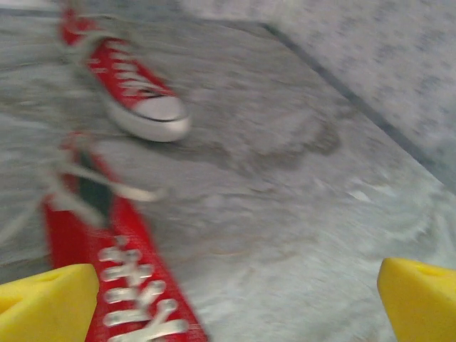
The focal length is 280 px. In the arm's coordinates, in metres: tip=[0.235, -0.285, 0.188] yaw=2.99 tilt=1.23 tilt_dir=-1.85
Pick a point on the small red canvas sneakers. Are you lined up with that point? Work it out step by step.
Small red canvas sneakers: at (135, 85)
Where the gripper would land if lowered straight down: below the image
Error right in the image: about -0.087 m
Error up in the image: about 0.277 m
Image right, in the arm's axes = (cos(yaw), sin(yaw)) = (cos(2.99), sin(2.99)) = (-0.989, 0.151)
Image up, in the arm's axes = (-sin(yaw), cos(yaw)) = (-0.151, -0.989)
Move = error right * image right + error up * image up = -0.087 * (-0.989, 0.151) + 0.277 * (-0.151, -0.989) = (0.044, -0.287) m
Target = tip + move = (0.235, -0.285) + (0.044, -0.287) = (0.279, -0.572) m
Length of the move = sqrt(0.044^2 + (-0.287)^2) = 0.290 m
Lined up (within 0.02 m)? 0.290 >= 0.02, so no
